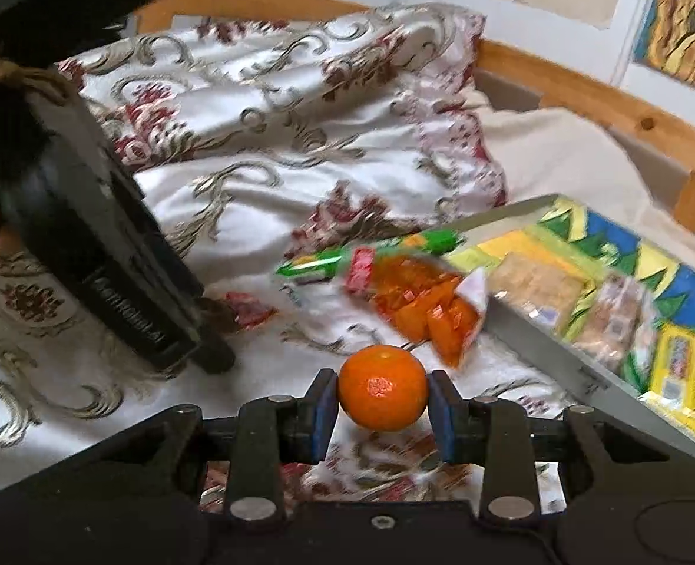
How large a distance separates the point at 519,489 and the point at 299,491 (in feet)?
0.481

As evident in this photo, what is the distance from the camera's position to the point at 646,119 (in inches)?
18.48

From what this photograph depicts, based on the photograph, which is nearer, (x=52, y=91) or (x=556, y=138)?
(x=52, y=91)

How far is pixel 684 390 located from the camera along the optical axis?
0.235m

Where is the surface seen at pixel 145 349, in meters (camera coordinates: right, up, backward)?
(-0.068, -0.022, -0.135)

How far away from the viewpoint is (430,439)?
8.13 inches

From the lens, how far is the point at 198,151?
38.5 cm

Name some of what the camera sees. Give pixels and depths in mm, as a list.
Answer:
- small orange [383,387]: 134 mm
- bed cover [261,199]: 335 mm
- painted tray [542,341]: 277 mm
- yellow packet [678,369]: 252 mm

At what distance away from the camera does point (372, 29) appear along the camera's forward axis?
1.742ft

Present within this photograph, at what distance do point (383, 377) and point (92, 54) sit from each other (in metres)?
0.414

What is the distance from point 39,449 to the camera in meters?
0.152

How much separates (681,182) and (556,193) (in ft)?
0.653

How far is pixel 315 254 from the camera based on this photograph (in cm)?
34.4

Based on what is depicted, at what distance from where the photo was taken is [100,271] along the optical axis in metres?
0.110

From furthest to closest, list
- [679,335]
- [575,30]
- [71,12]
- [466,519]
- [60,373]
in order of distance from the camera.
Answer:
[575,30]
[679,335]
[60,373]
[71,12]
[466,519]

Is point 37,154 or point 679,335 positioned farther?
point 679,335

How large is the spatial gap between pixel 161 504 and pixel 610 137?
0.629 m

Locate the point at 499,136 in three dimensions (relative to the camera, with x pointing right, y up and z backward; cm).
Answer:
(19.3, 18.8, -52.2)
